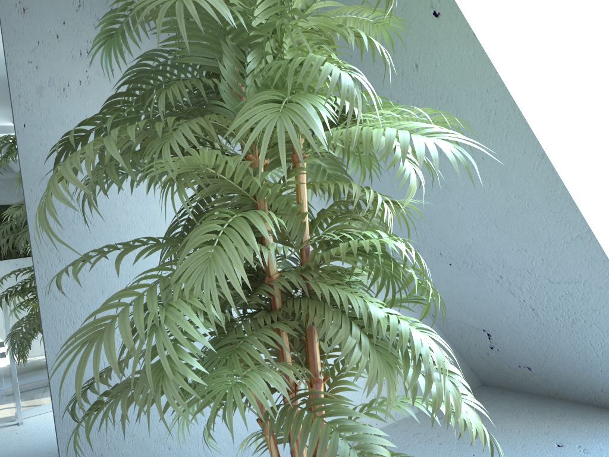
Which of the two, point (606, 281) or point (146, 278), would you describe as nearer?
point (146, 278)

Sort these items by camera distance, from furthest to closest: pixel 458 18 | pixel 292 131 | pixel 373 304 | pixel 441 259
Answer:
pixel 441 259, pixel 458 18, pixel 373 304, pixel 292 131

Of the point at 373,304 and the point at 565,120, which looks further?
the point at 565,120

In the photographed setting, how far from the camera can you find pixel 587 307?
2.09 meters

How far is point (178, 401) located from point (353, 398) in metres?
1.93

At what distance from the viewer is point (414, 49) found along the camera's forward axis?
171 cm

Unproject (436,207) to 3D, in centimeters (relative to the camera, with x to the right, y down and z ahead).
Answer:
(55, -9, 221)

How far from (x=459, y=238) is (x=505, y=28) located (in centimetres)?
91

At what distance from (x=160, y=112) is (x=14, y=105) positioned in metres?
1.15

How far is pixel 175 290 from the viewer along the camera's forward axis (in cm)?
88

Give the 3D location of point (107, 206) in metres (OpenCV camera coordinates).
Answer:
(-0.75, -0.09, 2.02)

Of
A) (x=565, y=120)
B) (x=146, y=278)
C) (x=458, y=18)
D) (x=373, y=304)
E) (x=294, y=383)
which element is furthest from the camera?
(x=565, y=120)

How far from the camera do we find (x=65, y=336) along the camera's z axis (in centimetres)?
190

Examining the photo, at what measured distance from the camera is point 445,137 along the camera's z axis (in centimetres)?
84

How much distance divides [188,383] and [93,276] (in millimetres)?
993

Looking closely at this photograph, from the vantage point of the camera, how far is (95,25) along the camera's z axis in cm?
205

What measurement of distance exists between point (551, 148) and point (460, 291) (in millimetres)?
1008

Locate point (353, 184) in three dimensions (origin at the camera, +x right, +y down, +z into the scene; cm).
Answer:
(11, -10, 122)

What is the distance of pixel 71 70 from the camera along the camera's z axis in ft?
6.52

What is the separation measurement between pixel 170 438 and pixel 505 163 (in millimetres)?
1626

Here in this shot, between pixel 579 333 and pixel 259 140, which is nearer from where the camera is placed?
pixel 259 140

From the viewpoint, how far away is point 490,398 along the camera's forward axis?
9.31ft

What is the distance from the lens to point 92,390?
3.98 ft
